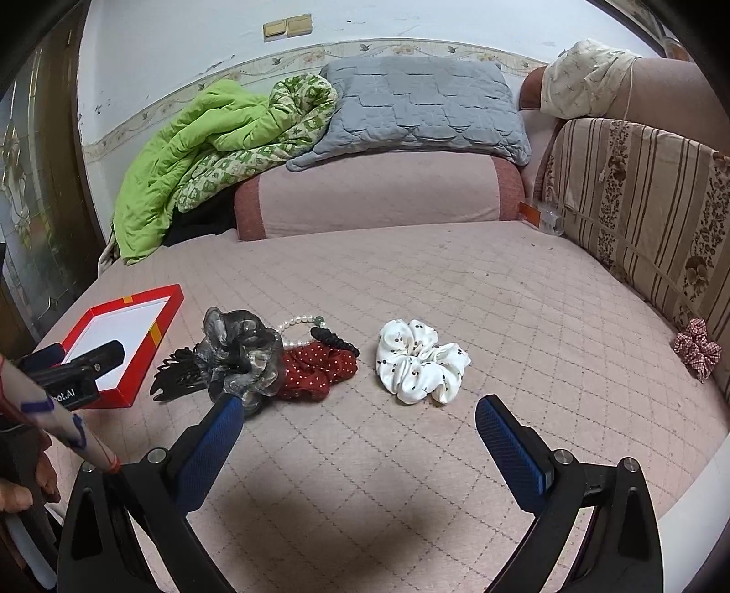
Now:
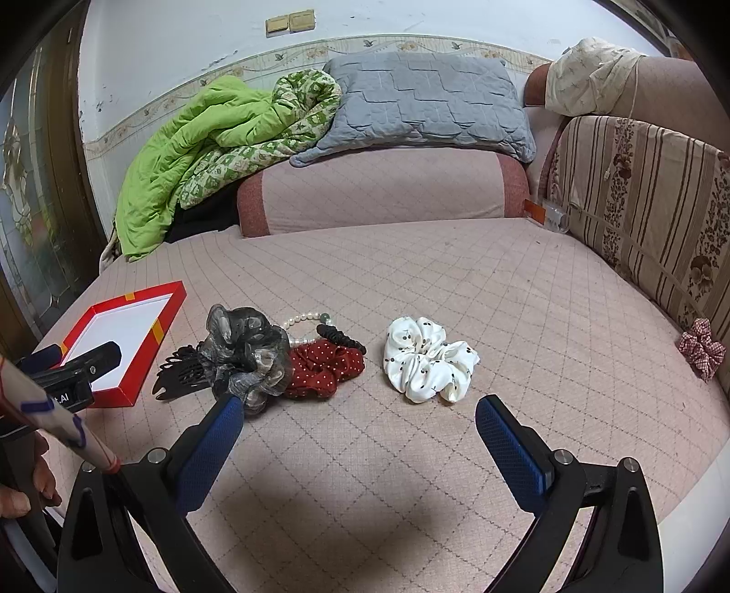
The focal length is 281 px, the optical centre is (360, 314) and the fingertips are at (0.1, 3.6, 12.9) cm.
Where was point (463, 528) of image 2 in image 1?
[454, 528]
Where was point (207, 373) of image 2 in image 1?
[204, 374]
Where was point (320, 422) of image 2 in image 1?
[313, 422]
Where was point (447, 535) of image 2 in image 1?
[437, 534]
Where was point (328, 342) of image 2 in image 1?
[322, 345]
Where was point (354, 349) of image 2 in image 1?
[347, 351]
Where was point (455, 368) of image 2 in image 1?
[446, 370]
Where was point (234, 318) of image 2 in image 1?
[230, 320]
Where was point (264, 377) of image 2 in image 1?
[258, 378]
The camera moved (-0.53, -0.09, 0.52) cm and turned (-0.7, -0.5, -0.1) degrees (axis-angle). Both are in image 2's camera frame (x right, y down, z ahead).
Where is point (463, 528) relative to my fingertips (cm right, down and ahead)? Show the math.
Same point in image 1: (454, 528)
Lens distortion: too large to triangulate
Depth ≈ 14.6 cm
Right of the camera ≈ 7.3 cm
Down from the camera ≈ 15.2 cm
Offset = (right, down, depth) - fingertips = (7.3, 15.2, 14.6) - (0.1, 3.6, 12.9) = (7.2, 11.6, 1.7) cm
Between the fingers? no
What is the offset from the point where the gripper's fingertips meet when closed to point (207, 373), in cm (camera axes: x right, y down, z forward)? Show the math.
Same point in image 1: (204, 374)
Lens distortion: too large to triangulate
Depth ≈ 23.4 cm
Right of the camera ≈ -14.5 cm
Down from the camera ≈ 5.5 cm
Offset = (right, down, depth) - fingertips = (-14.5, 5.5, 23.4) - (0.1, 3.6, 12.9) = (-14.6, 1.9, 10.5) cm
Between the fingers? no
